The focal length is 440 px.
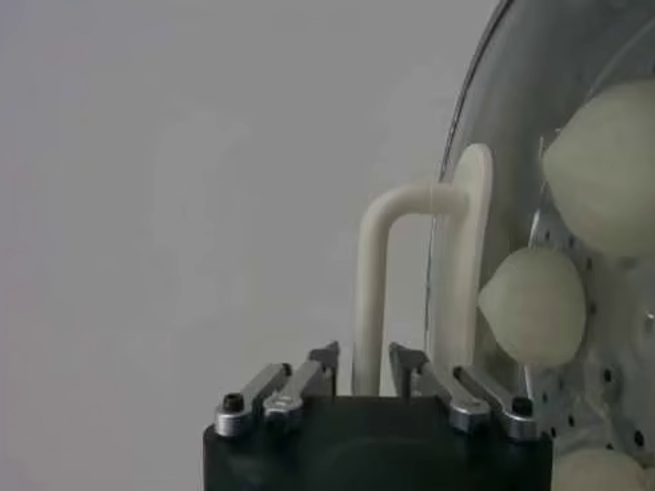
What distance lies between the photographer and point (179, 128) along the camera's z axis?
17.87 inches

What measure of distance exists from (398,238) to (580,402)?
27.5cm

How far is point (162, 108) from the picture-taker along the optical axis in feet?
1.482

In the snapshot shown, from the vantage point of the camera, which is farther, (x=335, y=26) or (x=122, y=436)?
(x=122, y=436)

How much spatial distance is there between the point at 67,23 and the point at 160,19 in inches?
3.92

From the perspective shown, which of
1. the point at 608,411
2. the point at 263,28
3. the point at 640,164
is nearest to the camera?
the point at 640,164

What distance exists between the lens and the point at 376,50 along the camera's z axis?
1.415ft

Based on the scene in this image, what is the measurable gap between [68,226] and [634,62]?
1.692 feet

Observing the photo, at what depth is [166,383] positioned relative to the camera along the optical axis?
51.4 centimetres

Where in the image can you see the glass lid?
(560,80)

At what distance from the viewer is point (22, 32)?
0.453 m

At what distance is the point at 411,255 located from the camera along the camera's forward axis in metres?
0.499

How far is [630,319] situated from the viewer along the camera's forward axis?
0.709 ft

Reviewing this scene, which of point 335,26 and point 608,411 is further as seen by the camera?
point 335,26

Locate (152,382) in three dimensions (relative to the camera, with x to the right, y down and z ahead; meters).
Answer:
(-0.200, 0.157, 0.512)

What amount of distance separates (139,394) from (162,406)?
2.9 cm

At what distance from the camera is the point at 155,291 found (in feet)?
1.630

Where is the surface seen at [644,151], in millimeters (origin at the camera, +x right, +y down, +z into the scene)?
(135, -40, 178)
